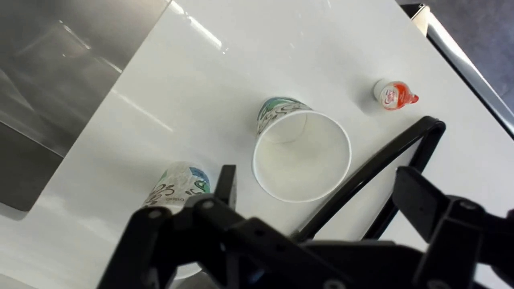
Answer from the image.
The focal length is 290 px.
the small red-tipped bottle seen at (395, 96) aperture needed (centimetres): 4.0
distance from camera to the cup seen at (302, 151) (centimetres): 34.4
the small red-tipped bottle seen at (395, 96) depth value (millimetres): 332
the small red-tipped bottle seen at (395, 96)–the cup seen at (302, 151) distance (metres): 0.121
